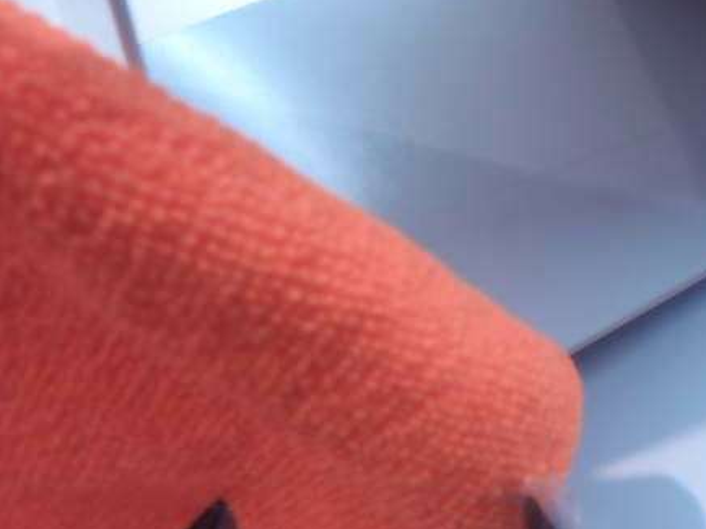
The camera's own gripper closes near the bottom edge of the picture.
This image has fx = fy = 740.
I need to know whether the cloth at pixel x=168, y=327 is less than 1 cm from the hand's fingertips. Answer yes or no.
no

